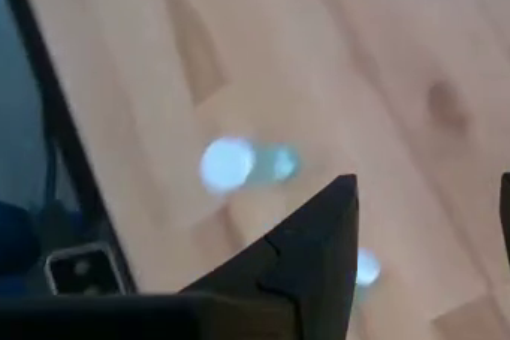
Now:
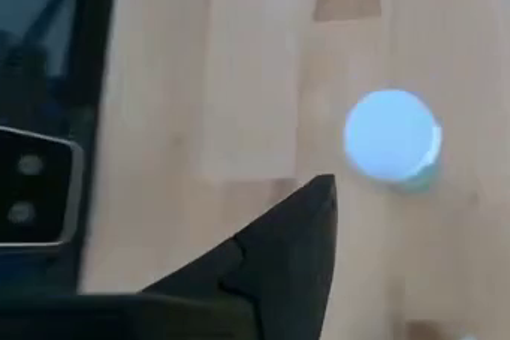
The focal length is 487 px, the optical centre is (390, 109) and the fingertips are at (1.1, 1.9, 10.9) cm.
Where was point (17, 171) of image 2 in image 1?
[75, 273]
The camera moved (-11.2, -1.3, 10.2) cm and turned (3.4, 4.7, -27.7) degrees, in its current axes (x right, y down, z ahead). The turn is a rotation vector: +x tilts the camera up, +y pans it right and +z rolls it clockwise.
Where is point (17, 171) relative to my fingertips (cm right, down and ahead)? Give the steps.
Same point in image 1: (75, 273)
Lens distortion: small
Corrected for the turn = (75, 273) rotated by (-3.4, -4.7, 27.7) degrees = (-40, 127)
Shift in x = -40 - 17 = -57 px
Pixels from centre = -40 - 390 = -430 px
Depth = (focal length * move right - pixels from centre * move ahead) / shift = (487 * (-11.2) - (-430) * 10.2) / (-57) = (-5454.4 - (-4386)) / (-57) = -1068.4 / (-57) = 18.7 cm
Right of the camera: about -14.6 cm
Down from the camera: about 2.4 cm
From the fingertips = (right, down, depth) - fingertips = (-14.6, 2.4, 18.7) - (1.1, 1.9, 10.9) = (-15.7, 0.5, 7.8) cm
Would closing now pinch that exact spot? no
